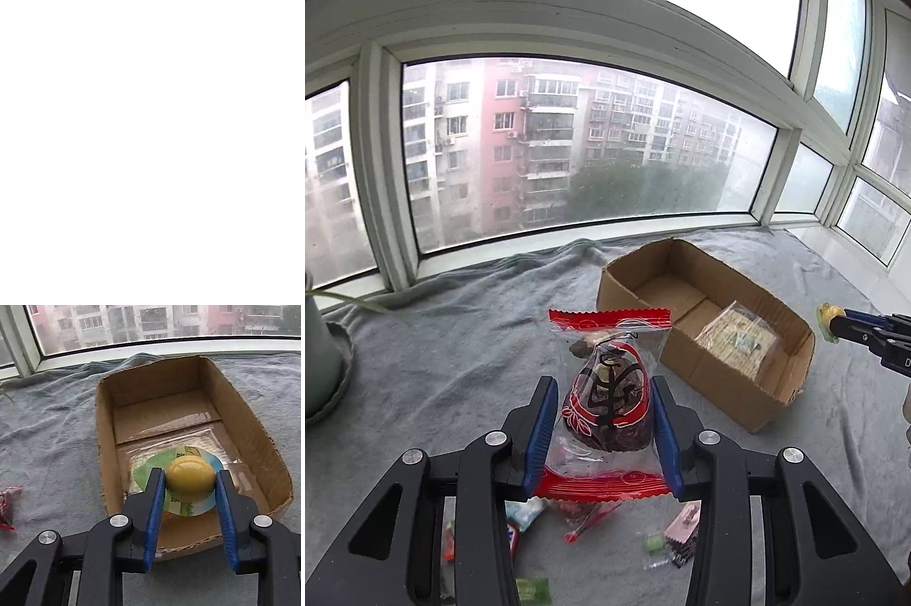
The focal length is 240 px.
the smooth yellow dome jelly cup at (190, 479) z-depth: 113 mm
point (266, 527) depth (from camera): 74 mm
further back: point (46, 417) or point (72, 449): Point (46, 417)
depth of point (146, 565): 72 mm
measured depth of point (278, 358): 401 mm
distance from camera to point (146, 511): 89 mm
